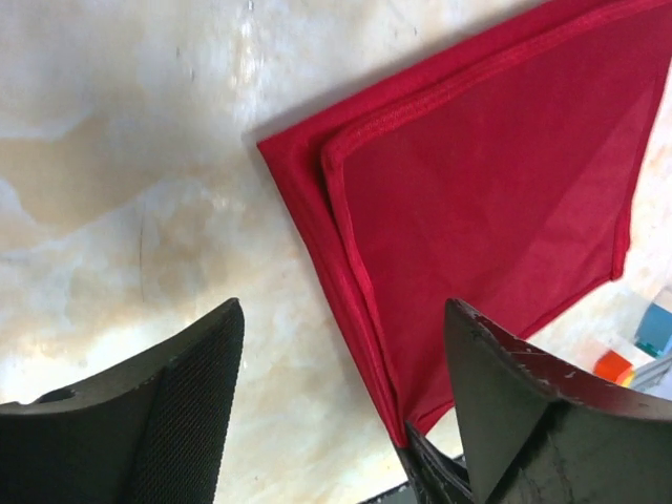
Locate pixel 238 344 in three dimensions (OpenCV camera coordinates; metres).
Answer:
(-0.030, 0.029, 0.140)

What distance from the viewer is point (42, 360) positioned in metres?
0.14

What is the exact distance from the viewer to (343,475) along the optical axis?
0.29 m

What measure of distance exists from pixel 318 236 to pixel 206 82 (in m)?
0.07

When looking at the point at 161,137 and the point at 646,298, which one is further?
the point at 646,298

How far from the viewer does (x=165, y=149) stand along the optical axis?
0.13 meters

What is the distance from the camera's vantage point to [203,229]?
148mm

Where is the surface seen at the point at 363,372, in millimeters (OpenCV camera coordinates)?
(14, 61, 231)

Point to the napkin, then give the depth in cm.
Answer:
(479,200), 21.8 cm

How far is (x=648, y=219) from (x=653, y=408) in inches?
14.46

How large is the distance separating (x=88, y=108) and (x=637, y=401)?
5.16 inches

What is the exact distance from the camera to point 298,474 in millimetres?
260

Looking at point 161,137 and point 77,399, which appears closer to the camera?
point 77,399

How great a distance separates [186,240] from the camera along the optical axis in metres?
0.15

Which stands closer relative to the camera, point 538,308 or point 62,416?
point 62,416

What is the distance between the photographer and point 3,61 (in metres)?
0.10

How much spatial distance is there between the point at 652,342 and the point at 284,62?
551mm

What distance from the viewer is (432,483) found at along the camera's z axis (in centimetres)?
24.1
